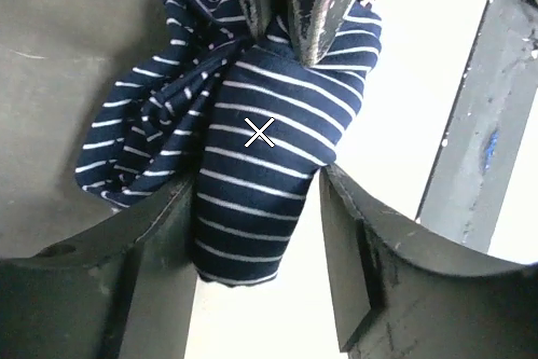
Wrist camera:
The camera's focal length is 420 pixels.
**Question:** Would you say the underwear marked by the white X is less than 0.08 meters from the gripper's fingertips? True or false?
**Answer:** true

